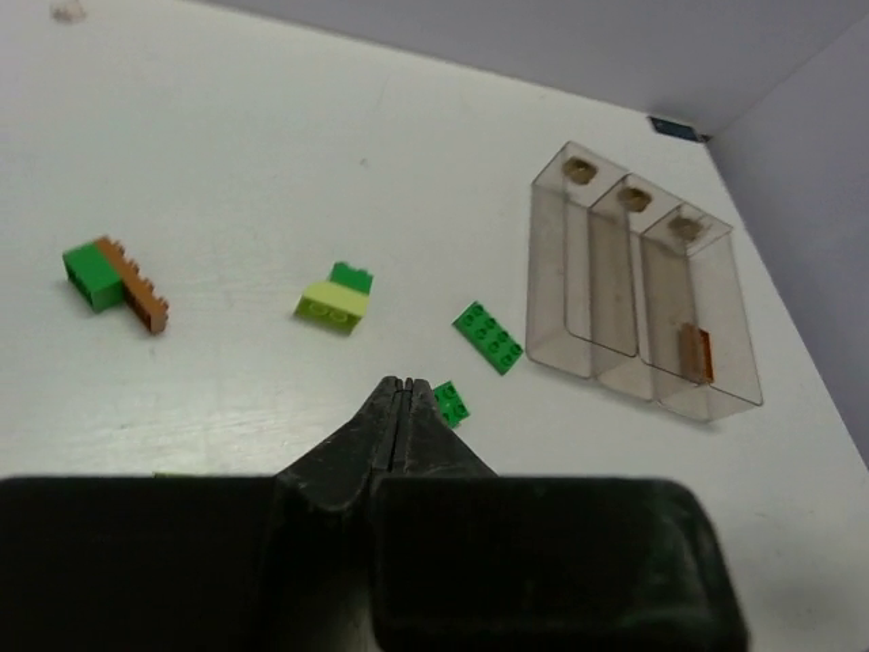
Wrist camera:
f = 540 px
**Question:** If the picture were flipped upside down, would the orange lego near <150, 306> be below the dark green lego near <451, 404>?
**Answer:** yes

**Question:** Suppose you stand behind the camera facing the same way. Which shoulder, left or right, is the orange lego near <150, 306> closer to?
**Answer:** left

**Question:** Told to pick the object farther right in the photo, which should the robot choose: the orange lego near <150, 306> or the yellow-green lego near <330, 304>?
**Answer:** the yellow-green lego

